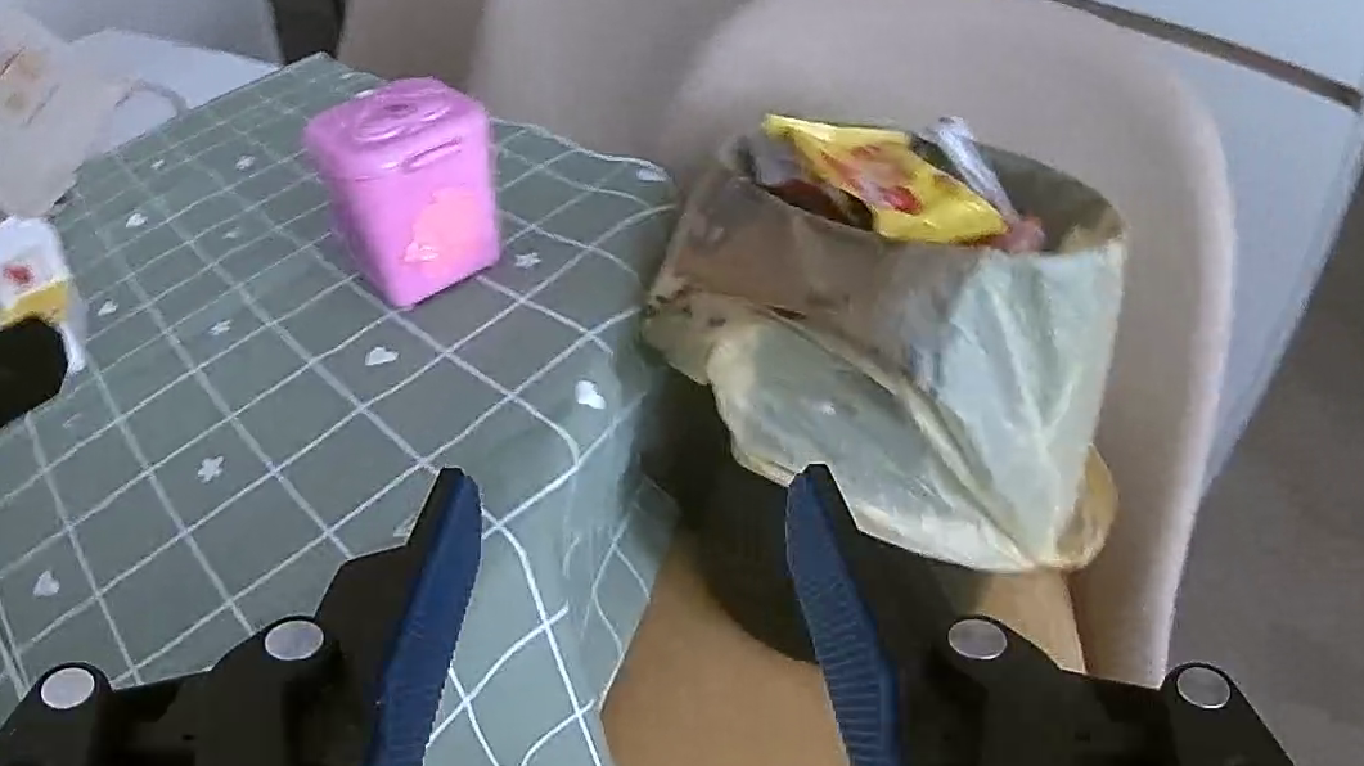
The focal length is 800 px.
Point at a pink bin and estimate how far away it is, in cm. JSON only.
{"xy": [405, 161], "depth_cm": 35.6}
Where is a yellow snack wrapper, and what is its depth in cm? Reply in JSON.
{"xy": [912, 201], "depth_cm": 34.1}
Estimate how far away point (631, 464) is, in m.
0.41
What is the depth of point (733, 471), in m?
0.40
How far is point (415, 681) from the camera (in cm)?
8.2
